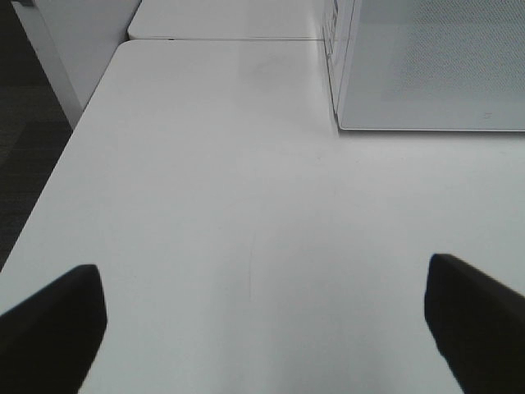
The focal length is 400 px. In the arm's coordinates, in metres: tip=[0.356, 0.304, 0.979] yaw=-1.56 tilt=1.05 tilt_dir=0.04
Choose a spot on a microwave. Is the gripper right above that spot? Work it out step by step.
Microwave: at (426, 66)
Spot straight below the gripper: below the picture
Offset right in the picture ≈ 0.180 m
Offset up in the picture ≈ 0.334 m
Picture right, in the arm's axes = (cos(yaw), sin(yaw)) = (cos(-1.56), sin(-1.56)) = (0.011, -1.000)
Picture up, in the arm's axes = (-sin(yaw), cos(yaw)) = (1.000, 0.011)
Move = offset right × picture right + offset up × picture up = 0.180 × (0.011, -1.000) + 0.334 × (1.000, 0.011) = (0.336, -0.176) m
New position = tip + move = (0.356, 0.304) + (0.336, -0.176) = (0.692, 0.128) m
Distance to move = √(0.336² + (-0.176)²) = 0.379 m
Lined up (within 0.02 m)? 0.379 ≥ 0.02, so no
